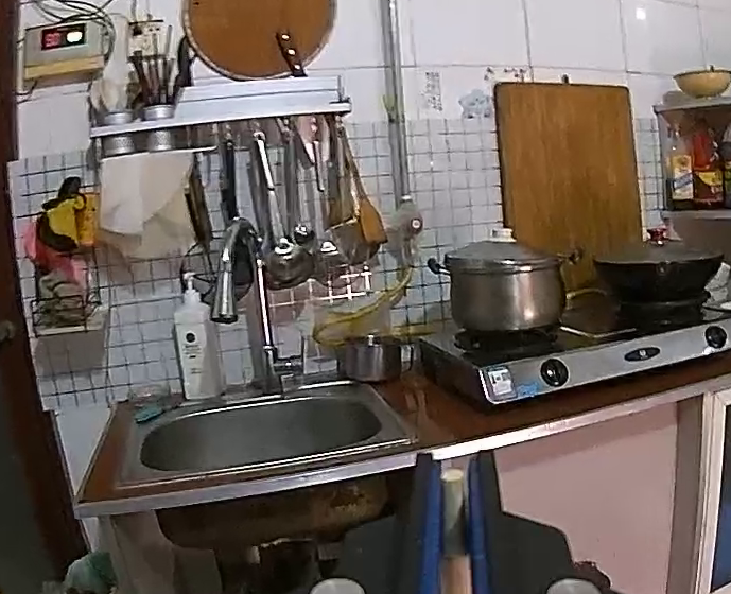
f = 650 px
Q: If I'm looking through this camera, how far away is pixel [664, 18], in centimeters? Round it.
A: 171cm
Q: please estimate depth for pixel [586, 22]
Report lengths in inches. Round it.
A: 65in
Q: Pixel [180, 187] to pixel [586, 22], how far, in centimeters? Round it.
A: 118cm
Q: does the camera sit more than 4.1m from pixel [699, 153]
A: no
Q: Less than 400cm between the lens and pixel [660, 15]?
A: yes
